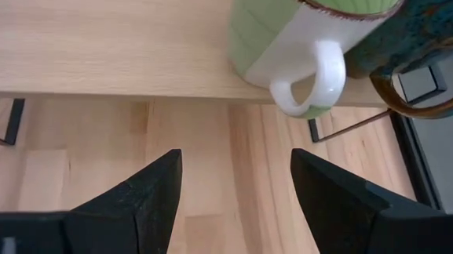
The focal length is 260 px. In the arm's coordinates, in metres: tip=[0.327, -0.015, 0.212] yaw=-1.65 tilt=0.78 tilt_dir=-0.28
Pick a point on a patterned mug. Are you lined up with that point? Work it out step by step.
Patterned mug: at (305, 13)
Spot straight below the gripper: (189, 199)
Gap right in the picture ≈ 0.028 m
Gap up in the picture ≈ 0.064 m
Picture right, in the arm's axes = (cos(yaw), sin(yaw)) = (cos(-1.65), sin(-1.65)) = (-0.079, -0.997)
Picture up, in the arm's axes = (-sin(yaw), cos(yaw)) = (0.997, -0.079)
Move = gap right × picture right + gap up × picture up = 0.028 × (-0.079, -0.997) + 0.064 × (0.997, -0.079) = (0.062, -0.033) m
New position = tip + move = (0.327, -0.015) + (0.062, -0.033) = (0.389, -0.048) m
Length of the move = √(0.062² + (-0.033)²) = 0.070 m
Lined up (within 0.02 m)? 0.070 ≥ 0.02, so no
